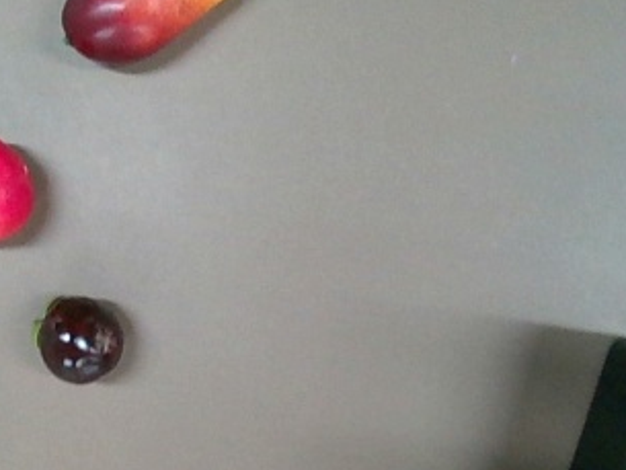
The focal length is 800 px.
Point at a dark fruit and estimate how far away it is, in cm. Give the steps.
Position in the image: (79, 331)
Endpoints: (37, 339), (122, 339)
Size in the image = 122 - 37 = 85 px
Real size ≈ 5.7 cm
Depth = focal length · real size / size in the image = 800 · 5.7 / 85 = 53.6 cm
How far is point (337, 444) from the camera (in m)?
0.58
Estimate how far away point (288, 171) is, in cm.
55.9
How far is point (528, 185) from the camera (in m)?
0.54
